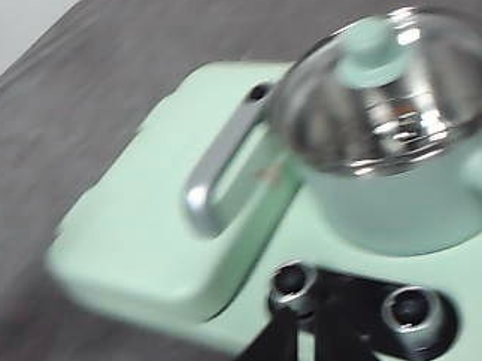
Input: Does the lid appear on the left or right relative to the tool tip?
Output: right
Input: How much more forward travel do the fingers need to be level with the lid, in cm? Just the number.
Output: 31.8
